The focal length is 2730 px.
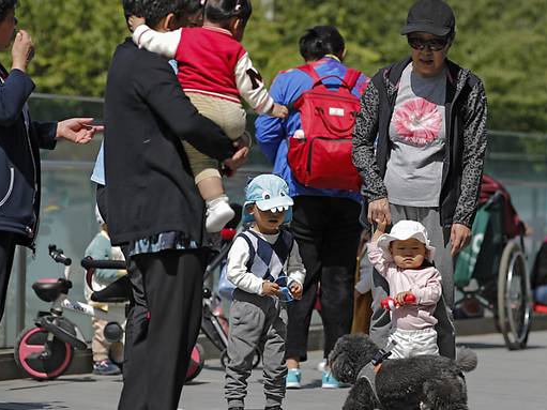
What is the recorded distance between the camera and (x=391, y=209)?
12854 mm

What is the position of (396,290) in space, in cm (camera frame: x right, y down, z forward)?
(57, 39, 1257)

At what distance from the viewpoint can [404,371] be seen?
12.2m

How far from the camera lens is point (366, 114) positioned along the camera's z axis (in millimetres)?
13047

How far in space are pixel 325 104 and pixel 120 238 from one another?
19.7ft

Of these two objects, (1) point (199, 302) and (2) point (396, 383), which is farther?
(2) point (396, 383)

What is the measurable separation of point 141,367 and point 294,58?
2902 cm

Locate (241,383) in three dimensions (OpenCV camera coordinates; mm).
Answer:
(-153, 851, 13017)

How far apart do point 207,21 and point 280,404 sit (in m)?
2.99

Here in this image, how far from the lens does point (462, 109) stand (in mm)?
12829

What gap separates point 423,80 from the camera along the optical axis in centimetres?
1285

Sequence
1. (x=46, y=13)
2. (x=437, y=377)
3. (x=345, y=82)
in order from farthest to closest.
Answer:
1. (x=46, y=13)
2. (x=345, y=82)
3. (x=437, y=377)

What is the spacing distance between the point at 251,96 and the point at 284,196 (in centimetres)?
343

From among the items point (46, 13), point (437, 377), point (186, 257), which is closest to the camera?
point (186, 257)

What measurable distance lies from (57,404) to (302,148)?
231cm

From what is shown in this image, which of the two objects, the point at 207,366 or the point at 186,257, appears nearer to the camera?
the point at 186,257

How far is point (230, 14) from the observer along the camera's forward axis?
10.9 metres

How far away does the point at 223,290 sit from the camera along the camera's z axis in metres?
14.7

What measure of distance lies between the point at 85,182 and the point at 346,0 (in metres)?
24.9

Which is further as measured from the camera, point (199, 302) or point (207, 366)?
point (207, 366)

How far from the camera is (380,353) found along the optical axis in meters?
12.5

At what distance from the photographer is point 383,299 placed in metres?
12.6

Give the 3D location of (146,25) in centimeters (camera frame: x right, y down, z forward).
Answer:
(-47, -67, 1013)
